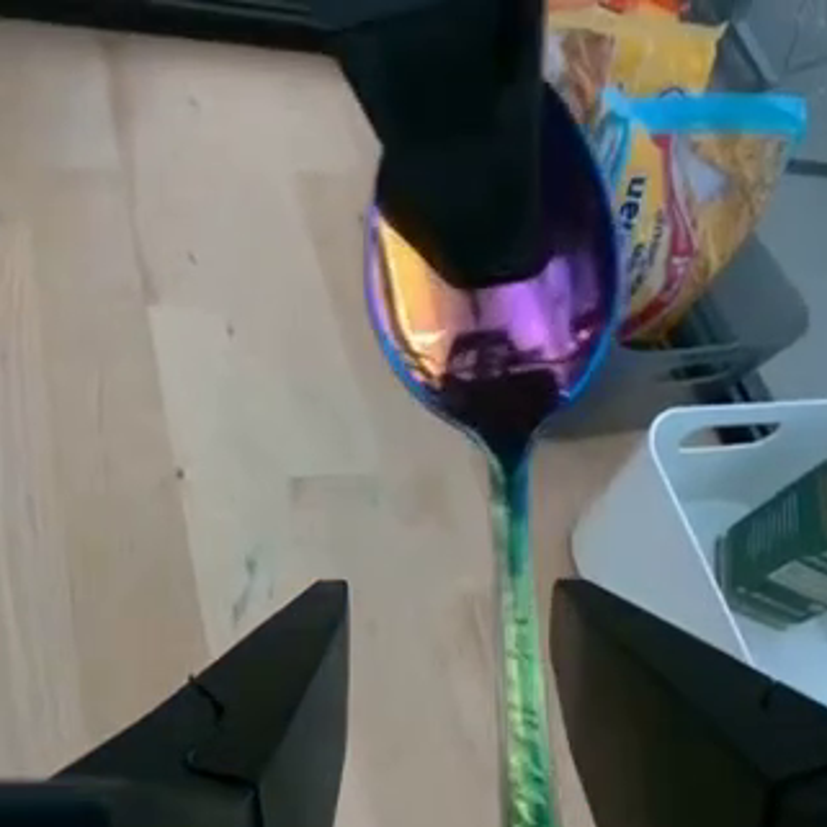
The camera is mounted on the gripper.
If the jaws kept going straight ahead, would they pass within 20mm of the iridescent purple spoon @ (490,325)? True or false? False.
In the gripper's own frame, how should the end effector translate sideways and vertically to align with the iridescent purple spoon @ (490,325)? 6mm to the right and 34mm up.
